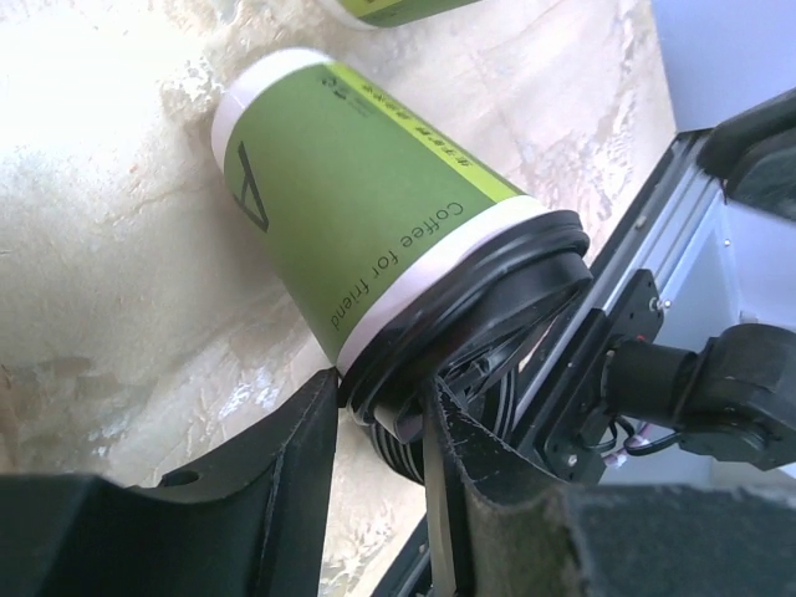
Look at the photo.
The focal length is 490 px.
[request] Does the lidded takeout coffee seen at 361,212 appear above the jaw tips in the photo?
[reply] yes
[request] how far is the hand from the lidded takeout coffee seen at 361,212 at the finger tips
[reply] approx. 5.2 cm
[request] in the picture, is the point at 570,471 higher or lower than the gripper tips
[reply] lower
